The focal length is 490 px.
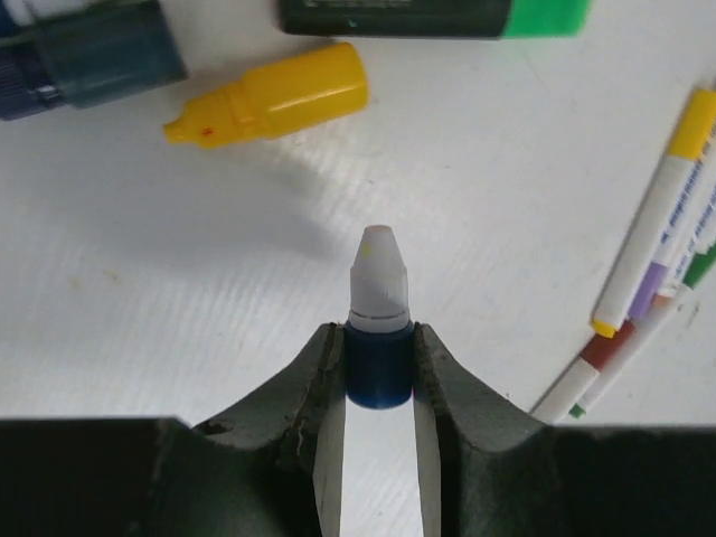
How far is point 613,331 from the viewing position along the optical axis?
0.780 feet

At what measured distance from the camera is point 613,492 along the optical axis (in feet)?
0.097

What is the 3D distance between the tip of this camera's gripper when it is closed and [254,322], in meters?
0.055

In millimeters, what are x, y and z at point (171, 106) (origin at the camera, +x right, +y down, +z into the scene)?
(-55, -48, 146)

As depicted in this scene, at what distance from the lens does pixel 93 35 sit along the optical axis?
0.121 m

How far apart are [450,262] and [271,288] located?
73 millimetres

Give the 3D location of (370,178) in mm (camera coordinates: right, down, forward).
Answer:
(5, -32, 173)

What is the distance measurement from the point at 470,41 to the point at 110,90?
11.4cm

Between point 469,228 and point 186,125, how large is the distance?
111 mm

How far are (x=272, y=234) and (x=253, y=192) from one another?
0.016m

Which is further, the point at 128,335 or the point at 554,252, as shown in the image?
the point at 554,252

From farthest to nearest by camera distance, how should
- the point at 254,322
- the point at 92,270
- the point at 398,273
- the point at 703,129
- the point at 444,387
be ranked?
the point at 703,129
the point at 254,322
the point at 92,270
the point at 398,273
the point at 444,387

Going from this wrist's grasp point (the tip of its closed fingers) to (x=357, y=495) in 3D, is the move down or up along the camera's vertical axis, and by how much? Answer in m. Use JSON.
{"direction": "down", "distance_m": 0.089}

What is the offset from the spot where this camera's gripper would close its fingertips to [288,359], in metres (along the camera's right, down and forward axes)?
(-0.035, 0.016, 0.043)

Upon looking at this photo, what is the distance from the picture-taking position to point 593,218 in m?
0.214

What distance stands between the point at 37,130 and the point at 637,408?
32.0cm

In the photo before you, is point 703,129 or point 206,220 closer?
point 206,220

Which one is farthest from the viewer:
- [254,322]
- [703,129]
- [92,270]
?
[703,129]

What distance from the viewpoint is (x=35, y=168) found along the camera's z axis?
0.465ft

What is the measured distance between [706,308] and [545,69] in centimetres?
18.7

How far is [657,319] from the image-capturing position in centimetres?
24.7

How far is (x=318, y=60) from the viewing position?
0.142 metres

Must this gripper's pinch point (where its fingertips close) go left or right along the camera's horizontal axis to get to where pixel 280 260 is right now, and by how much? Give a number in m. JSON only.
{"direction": "left", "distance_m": 0.035}

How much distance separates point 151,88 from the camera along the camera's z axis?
0.447 ft

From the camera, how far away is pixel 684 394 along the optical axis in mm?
295

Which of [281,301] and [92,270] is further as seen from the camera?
[281,301]

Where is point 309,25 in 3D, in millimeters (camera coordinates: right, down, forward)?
(-14, -70, 141)
